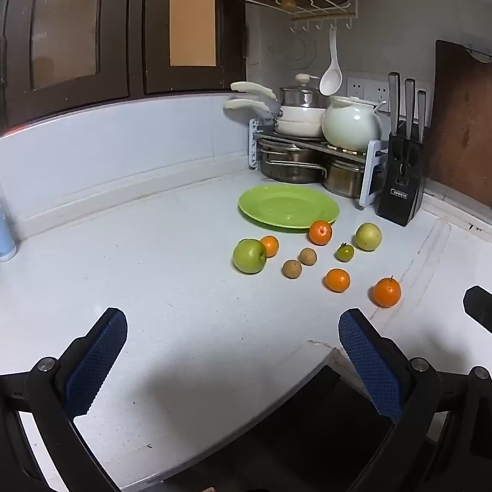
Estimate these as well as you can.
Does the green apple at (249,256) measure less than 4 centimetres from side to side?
no
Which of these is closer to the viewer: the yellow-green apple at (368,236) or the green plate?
the yellow-green apple
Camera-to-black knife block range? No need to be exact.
48 centimetres
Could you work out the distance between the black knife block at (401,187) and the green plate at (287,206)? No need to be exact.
27 centimetres
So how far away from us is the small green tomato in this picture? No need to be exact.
39 centimetres
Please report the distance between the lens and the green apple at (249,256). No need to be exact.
36 centimetres
